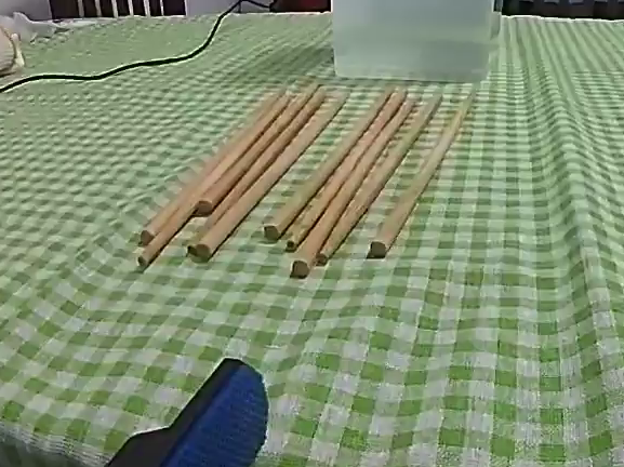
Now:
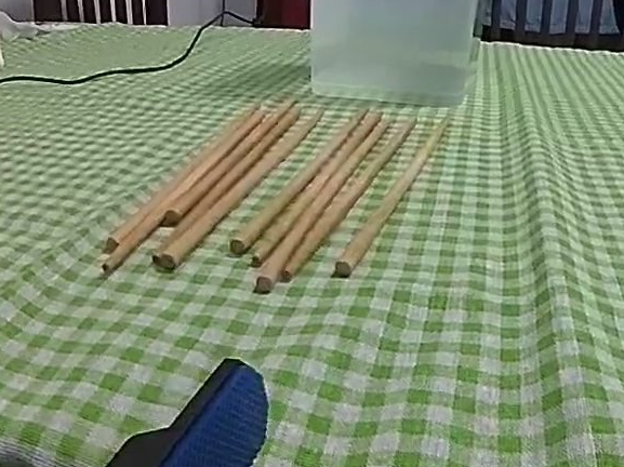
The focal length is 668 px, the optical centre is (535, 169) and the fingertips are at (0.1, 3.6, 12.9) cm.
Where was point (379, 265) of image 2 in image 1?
[414, 243]
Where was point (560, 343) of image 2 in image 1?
[597, 314]
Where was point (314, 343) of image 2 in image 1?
[353, 324]
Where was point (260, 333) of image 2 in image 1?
[299, 318]
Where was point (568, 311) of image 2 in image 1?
[603, 282]
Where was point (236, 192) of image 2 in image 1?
[266, 179]
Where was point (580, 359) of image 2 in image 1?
[617, 330]
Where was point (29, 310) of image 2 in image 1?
[68, 308]
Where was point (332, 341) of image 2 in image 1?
[371, 322]
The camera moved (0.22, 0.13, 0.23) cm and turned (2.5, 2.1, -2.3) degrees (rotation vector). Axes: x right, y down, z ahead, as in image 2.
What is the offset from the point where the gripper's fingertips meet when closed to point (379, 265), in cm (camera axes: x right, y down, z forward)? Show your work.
In image 1: (414, 243)
Lens distortion: small
Without the rotation = (414, 243) rotated by (-2.5, -2.1, 2.3) degrees = (384, 268)
Disparity in x = 384 - 379 = 5 px, too small to triangulate
Depth by eye ≈ 25.9 cm
Right of the camera ≈ -6.2 cm
Down from the camera ≈ 3.8 cm
From the fingertips = (right, down, depth) - fingertips = (-6.2, 3.8, 25.9) - (0.1, 3.6, 12.9) = (-6.3, 0.2, 13.0) cm
Between the fingers? no
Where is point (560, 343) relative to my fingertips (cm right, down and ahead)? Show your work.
In image 1: (597, 314)
Lens distortion: small
Without the rotation = (597, 314) rotated by (-2.5, -2.1, 2.3) degrees = (566, 346)
Disparity in x = 566 - 560 = 6 px, too small to triangulate
Depth by eye ≈ 20.6 cm
Right of the camera = (x - centre x) × depth / focal length = (560 - 535) × 20.6 / 668 = 0.8 cm
Down from the camera = (y - centre y) × depth / focal length = (343 - 169) × 20.6 / 668 = 5.4 cm
From the fingertips = (right, down, depth) - fingertips = (0.8, 5.4, 20.6) - (0.1, 3.6, 12.9) = (0.7, 1.8, 7.7) cm
Between the fingers? no
